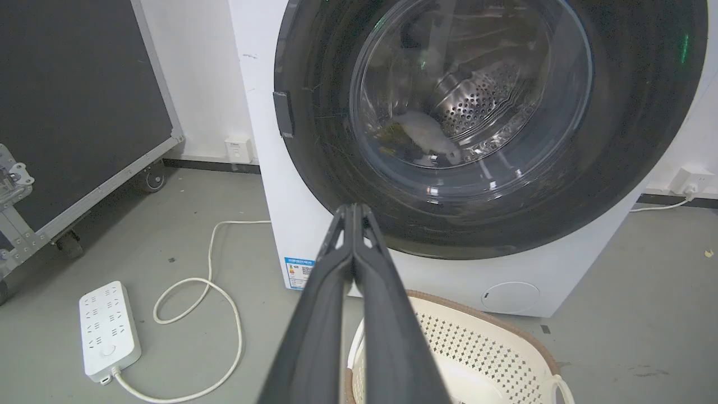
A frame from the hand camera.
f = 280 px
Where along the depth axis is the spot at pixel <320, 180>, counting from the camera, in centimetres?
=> 43.1
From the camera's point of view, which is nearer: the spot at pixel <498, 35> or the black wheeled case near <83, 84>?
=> spot at pixel <498, 35>
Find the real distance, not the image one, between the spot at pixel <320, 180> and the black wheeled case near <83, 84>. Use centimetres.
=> 77.7
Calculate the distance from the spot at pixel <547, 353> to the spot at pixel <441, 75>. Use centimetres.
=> 45.5
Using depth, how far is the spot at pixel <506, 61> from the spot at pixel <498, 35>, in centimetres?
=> 3.7
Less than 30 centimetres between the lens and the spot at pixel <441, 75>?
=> No.
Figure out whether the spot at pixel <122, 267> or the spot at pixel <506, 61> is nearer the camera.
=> spot at pixel <506, 61>
